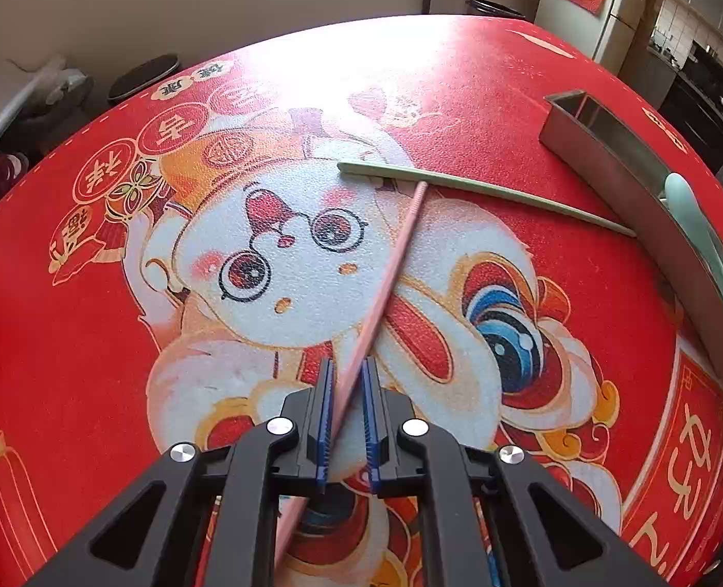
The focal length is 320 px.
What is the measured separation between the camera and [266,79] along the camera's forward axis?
0.239m

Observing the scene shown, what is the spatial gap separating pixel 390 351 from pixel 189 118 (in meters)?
0.249

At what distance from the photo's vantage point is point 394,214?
0.552 feet

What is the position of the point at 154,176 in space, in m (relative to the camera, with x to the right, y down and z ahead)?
(-0.149, -0.084, 0.181)

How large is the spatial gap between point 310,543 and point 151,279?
0.503 ft

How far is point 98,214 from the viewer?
0.167 metres

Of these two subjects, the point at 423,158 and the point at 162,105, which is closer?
the point at 423,158

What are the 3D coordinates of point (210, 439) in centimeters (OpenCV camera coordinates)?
(-6.4, 6.4, 11.5)

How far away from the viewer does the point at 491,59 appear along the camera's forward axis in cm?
28.8

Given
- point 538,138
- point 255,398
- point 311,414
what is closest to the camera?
point 311,414

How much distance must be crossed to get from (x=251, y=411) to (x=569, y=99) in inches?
12.57

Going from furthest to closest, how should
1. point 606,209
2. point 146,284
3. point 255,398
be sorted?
1. point 606,209
2. point 146,284
3. point 255,398

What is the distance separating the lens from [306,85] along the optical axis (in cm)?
23.2

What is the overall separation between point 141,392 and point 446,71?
0.361 m

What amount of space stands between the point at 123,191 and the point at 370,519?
0.255 meters

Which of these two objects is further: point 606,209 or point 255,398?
point 606,209

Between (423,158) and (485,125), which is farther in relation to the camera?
(485,125)

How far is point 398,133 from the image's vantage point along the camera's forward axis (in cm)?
20.1

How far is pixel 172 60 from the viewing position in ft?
1.906

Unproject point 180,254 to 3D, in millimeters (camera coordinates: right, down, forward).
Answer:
(-99, -21, 154)

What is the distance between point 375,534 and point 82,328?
189 mm

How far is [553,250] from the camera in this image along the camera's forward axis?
0.163 meters

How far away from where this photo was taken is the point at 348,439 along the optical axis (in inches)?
4.70
